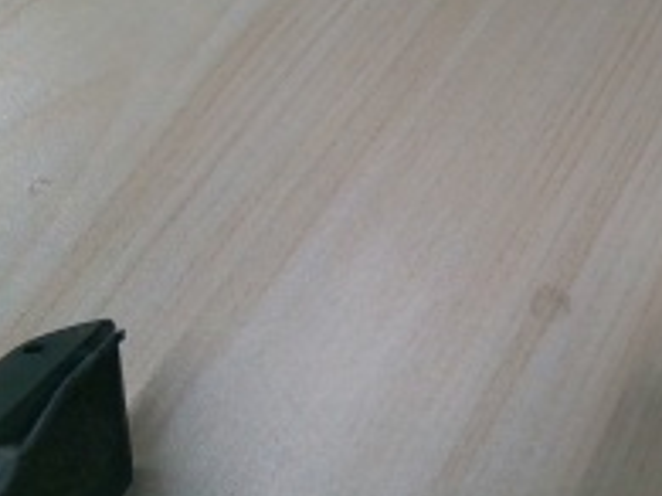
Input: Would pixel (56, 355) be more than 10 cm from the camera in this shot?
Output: Nope.
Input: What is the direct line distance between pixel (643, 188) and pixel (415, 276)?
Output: They're about 4.3 cm apart.
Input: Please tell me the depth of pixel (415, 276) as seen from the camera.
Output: The camera is 11.6 cm from pixel (415, 276).
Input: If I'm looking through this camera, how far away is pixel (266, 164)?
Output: Looks like 12.9 cm.
